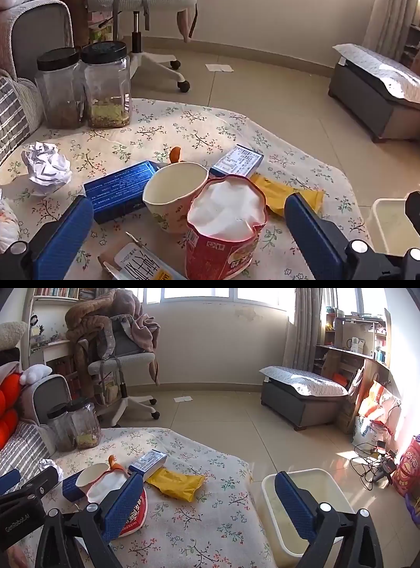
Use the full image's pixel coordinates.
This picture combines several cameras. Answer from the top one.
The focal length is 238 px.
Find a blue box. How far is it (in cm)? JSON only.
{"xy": [120, 189], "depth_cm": 30.1}
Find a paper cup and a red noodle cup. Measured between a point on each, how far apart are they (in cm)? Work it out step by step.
Paper cup: at (172, 196), depth ≈ 26.4 cm
Red noodle cup: at (224, 243), depth ≈ 20.0 cm
Difference in the image plane ≈ 5.9 cm
Depth difference = 26.4 - 20.0 = 6.4 cm
Total distance = sqrt(difference in the image plane^2 + depth difference^2) = sqrt(5.9^2 + 6.4^2) = 8.7 cm
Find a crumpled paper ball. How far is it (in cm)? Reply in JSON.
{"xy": [45, 165], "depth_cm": 30.9}
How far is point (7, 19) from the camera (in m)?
0.328
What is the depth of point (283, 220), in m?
0.311
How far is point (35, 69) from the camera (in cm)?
44.0
